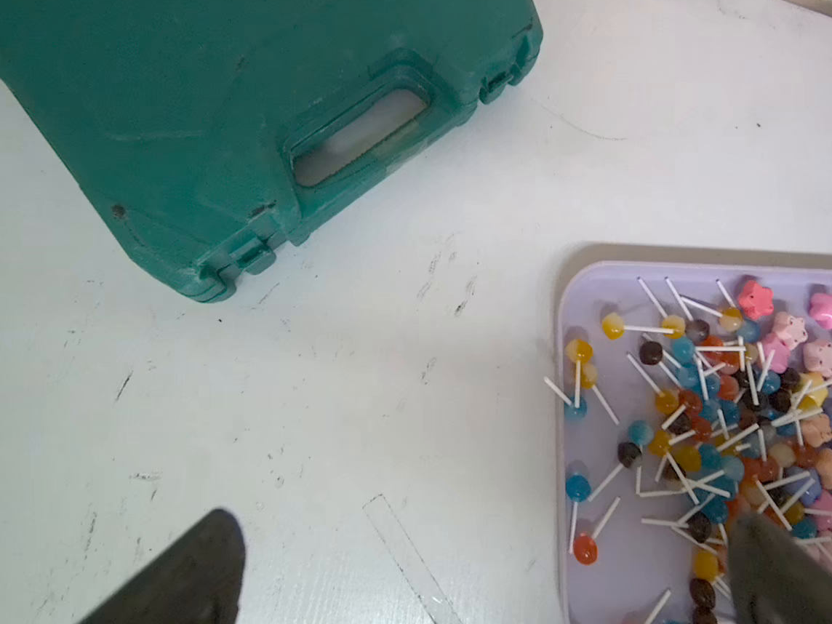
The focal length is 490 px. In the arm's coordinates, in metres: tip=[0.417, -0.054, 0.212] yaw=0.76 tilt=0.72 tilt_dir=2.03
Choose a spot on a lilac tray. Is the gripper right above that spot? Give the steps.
Lilac tray: pixel (612, 592)
Where the gripper would land: (402, 429)
Gap right in the image ≈ 0.126 m
Gap up in the image ≈ -0.091 m
Image right, in the arm's axes = (cos(yaw), sin(yaw)) = (cos(0.76), sin(0.76)) = (0.725, 0.689)
Image up, in the arm's axes = (-sin(yaw), cos(yaw)) = (-0.689, 0.725)
Move = gap right * image right + gap up * image up = 0.126 * (0.725, 0.689) + (-0.091) * (-0.689, 0.725) = (0.154, 0.021) m
Target = tip + move = (0.417, -0.054) + (0.154, 0.021) = (0.571, -0.033) m
Distance to move = sqrt(0.154^2 + 0.021^2) = 0.155 m
Lined up (within 0.02 m)? 0.155 >= 0.02, so no
